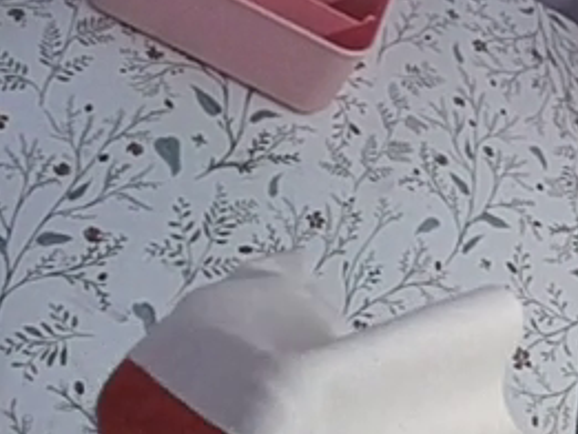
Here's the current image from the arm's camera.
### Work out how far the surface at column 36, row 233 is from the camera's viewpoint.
The surface at column 36, row 233 is at a depth of 0.46 metres.

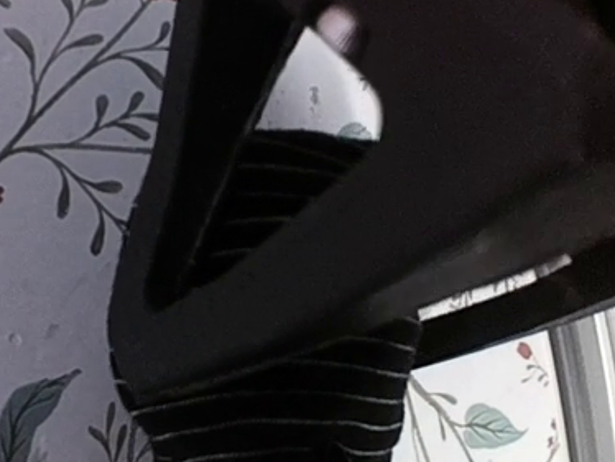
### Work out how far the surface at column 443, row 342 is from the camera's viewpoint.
The surface at column 443, row 342 is at a depth of 0.12 metres.

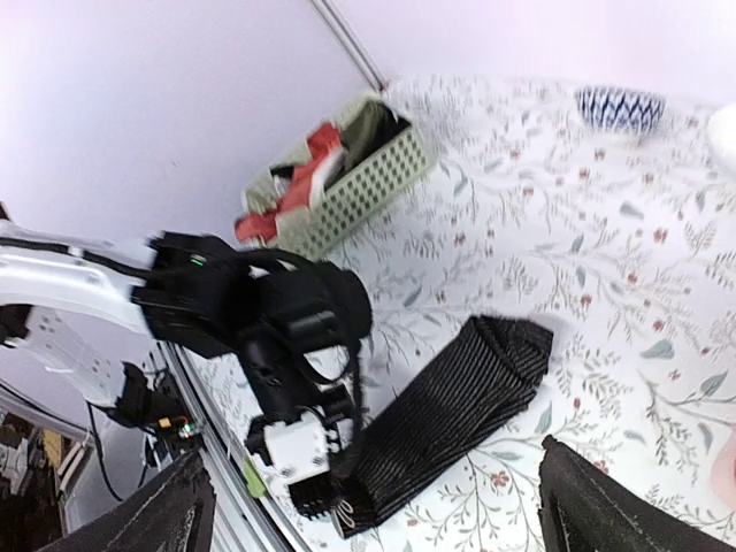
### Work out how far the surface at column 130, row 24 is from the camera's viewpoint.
The surface at column 130, row 24 is at a depth of 0.49 metres.

